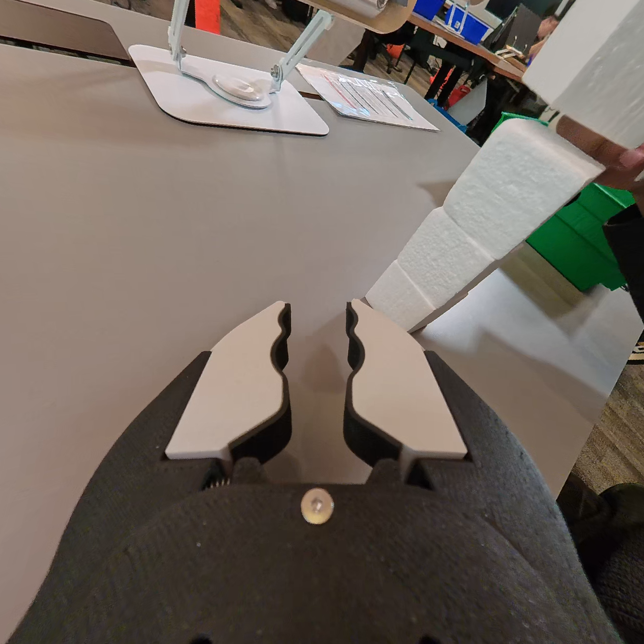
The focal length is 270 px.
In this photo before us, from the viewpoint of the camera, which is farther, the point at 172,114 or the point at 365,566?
the point at 172,114

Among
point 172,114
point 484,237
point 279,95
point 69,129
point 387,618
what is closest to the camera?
point 387,618

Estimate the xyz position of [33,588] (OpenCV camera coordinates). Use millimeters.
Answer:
(-108, 100, 101)

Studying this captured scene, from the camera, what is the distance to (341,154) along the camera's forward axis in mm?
380

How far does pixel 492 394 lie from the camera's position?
0.234 metres

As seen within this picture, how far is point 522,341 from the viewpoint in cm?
29.0

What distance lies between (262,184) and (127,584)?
30.3 centimetres

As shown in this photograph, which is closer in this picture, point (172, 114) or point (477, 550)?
point (477, 550)

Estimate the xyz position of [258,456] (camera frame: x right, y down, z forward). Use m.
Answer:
(-0.017, 0.035, 0.071)

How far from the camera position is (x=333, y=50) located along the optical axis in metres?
2.113

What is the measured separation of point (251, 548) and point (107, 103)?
1.274ft

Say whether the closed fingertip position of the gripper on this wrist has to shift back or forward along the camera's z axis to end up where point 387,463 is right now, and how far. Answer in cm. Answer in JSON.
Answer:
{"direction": "back", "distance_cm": 8.4}

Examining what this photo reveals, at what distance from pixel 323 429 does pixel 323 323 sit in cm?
7.9

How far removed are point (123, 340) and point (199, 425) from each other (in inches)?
4.83

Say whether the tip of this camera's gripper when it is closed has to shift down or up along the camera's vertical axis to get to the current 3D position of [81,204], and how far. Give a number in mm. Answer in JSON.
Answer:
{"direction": "up", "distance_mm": 75}

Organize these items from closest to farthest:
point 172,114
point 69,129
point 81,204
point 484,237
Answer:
point 484,237, point 81,204, point 69,129, point 172,114

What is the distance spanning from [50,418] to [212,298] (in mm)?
102

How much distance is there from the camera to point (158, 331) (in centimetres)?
16.6

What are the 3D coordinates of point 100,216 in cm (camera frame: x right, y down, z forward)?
(-16.0, -7.6, 19.4)

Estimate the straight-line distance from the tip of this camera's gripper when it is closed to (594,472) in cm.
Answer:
171.6

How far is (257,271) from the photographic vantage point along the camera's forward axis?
217 mm

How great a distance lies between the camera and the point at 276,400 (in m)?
0.075

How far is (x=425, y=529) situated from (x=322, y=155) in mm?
404

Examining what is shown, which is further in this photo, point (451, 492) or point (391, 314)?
point (391, 314)

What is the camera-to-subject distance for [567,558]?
47mm

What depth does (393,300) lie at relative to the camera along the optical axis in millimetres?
217

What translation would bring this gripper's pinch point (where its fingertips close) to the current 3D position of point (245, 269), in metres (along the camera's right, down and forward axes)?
(-0.059, -0.032, 0.070)
